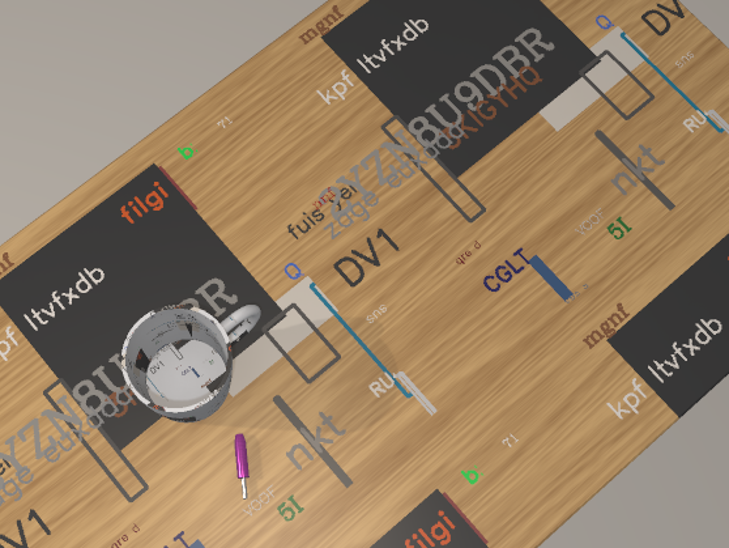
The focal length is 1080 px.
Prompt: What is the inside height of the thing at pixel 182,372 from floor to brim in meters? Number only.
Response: 0.079

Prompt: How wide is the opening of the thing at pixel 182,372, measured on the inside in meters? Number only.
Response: 0.082

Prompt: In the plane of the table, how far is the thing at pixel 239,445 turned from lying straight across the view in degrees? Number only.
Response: 83

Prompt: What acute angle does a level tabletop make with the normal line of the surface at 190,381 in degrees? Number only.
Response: 90

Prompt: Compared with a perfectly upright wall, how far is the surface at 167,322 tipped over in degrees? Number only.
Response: 4

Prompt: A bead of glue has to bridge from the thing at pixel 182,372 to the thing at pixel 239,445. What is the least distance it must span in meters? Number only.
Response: 0.027

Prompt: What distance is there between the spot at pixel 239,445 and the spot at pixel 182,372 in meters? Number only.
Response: 0.082

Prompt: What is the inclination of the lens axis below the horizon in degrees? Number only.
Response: 72

